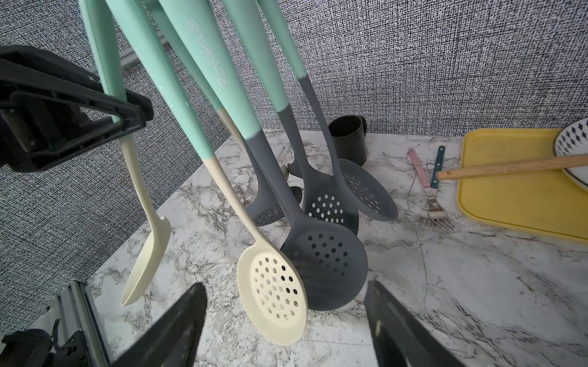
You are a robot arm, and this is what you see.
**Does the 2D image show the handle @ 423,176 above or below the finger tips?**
above

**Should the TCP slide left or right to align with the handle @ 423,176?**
right

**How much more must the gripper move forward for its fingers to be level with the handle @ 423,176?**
approximately 0.321 m

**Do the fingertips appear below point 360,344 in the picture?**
no

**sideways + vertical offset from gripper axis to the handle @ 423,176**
0.280 m to the right and 0.099 m down

